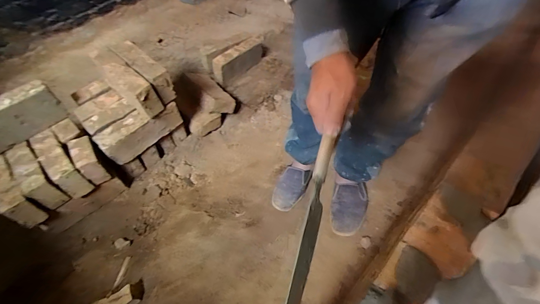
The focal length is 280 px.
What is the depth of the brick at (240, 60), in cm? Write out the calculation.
Endpoints: (213, 73), (263, 39)
Real size ≈ 26.4 cm
Size in pixels = √((263 - 213)² + (73 - 39)²) = 60 px
Depth = focal length · real size / size in pixels = 280 · 26.4 / 60 = 123.2 cm
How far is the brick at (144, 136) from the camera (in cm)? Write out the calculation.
Endpoints: (103, 152), (177, 108)
Real size ≈ 26.0 cm
Size in pixels = √((177 - 103)² + (152 - 108)²) = 86 px
Depth = focal length · real size / size in pixels = 280 · 26.0 / 86 = 84.7 cm
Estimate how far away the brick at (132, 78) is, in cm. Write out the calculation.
Endpoints: (92, 52), (160, 112)
Real size ≈ 25.9 cm
Size in pixels = √((160 - 92)² + (112 - 52)²) = 91 px
Depth = focal length · real size / size in pixels = 280 · 25.9 / 91 = 79.7 cm
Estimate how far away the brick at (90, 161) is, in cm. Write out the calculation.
Endpoints: (74, 139), (100, 184)
Real size ≈ 14.8 cm
Size in pixels = √((100 - 74)² + (184 - 139)²) = 52 px
Depth = focal length · real size / size in pixels = 280 · 14.8 / 52 = 79.7 cm
